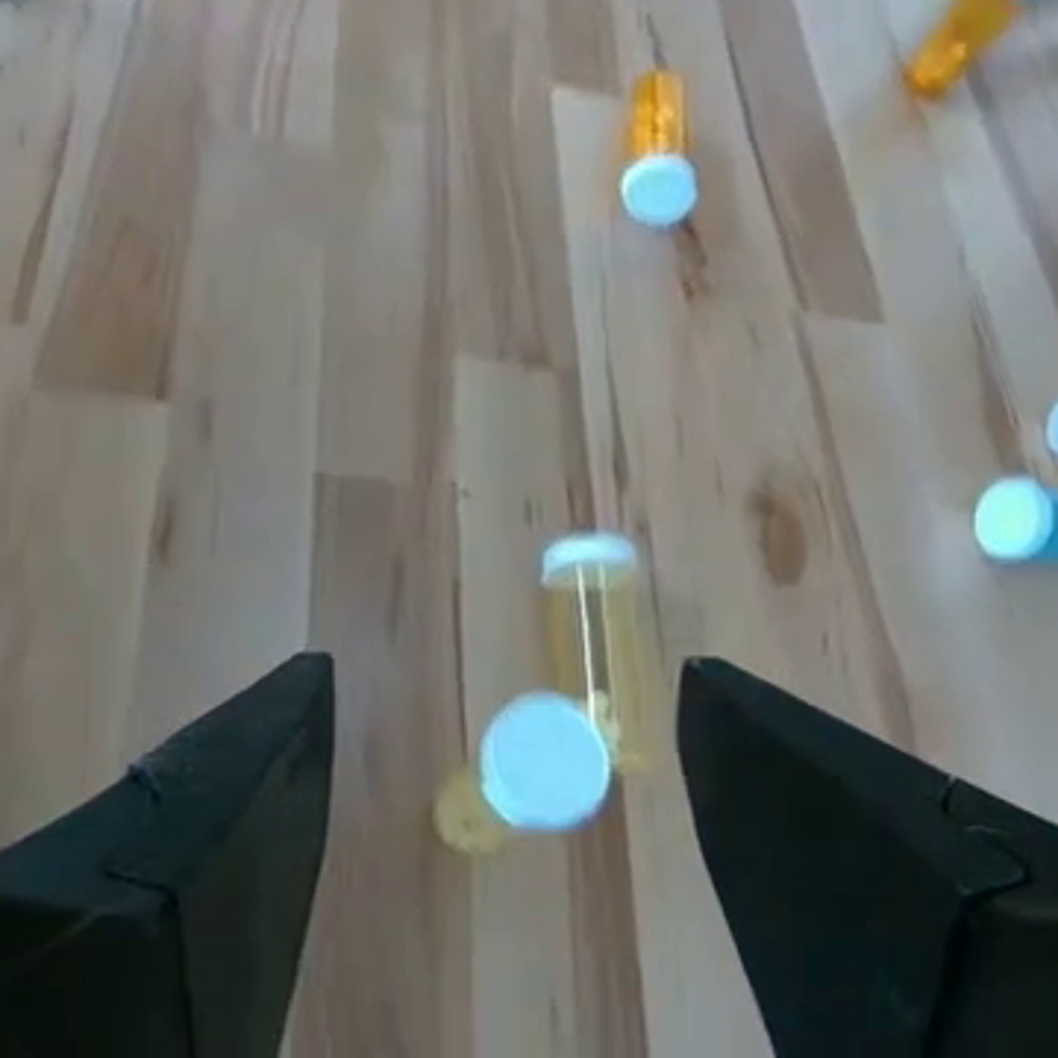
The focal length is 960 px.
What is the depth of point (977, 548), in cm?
32.7
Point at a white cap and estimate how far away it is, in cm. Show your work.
Pixel: (545, 765)
Edges: (545, 692), (545, 830)
Size in the image = 830 − 692 = 138 px
True size ≈ 2.8 cm
Depth = focal length × true size ÷ size in the image = 960 × 2.8 ÷ 138 = 19.5 cm
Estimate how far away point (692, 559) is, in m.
0.298
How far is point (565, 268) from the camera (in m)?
0.341
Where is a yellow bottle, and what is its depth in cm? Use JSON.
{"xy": [656, 174], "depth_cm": 34.6}
